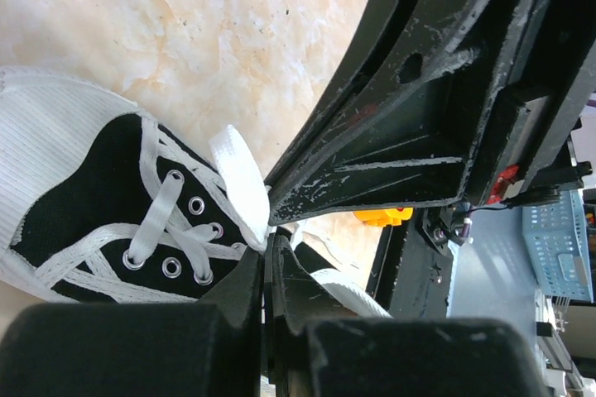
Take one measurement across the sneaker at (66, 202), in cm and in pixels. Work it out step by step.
True size ≈ 8.6 cm
Edges: (26, 290), (117, 95)
Apparent size = √((117 - 26)² + (290 - 95)²) = 215 px
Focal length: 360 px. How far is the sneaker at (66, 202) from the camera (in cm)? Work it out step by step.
Depth = focal length × true size / apparent size = 360 × 8.6 / 215 = 14.4 cm
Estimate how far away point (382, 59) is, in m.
0.123
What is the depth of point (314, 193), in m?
0.145
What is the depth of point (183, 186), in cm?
16.4
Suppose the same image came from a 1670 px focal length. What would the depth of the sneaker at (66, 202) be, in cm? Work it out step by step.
Depth = focal length × true size / apparent size = 1670 × 8.6 / 215 = 66.8 cm
